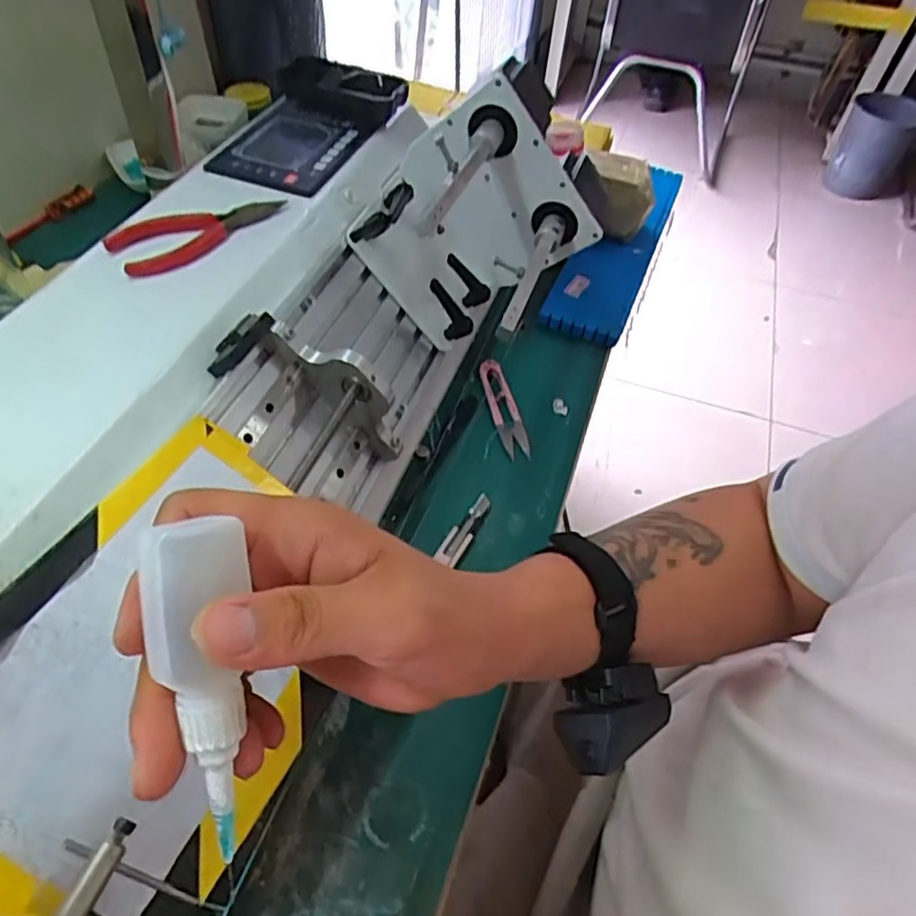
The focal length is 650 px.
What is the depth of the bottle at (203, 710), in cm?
21.6
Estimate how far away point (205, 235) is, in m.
0.436
